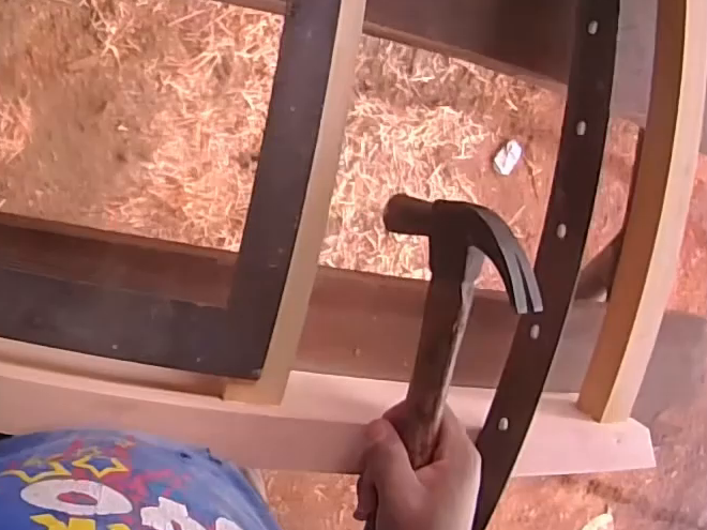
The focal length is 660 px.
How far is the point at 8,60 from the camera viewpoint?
110.4 cm

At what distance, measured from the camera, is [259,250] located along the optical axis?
0.434 m

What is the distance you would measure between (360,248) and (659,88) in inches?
37.01

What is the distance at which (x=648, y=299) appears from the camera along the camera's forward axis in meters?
0.577

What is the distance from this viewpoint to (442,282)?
432 millimetres

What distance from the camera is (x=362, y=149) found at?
1407 mm

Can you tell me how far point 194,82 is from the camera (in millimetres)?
1282

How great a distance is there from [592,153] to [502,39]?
0.170m

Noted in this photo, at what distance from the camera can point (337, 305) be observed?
0.561 m

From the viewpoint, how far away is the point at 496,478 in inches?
19.61

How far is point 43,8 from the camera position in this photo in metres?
1.118

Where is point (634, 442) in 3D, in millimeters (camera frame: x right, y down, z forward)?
(295, 176, 604)

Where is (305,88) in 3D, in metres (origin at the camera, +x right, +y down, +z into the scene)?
(-0.029, -0.113, 0.417)

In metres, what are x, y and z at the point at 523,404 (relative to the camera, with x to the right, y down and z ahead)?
(0.138, 0.107, 0.495)
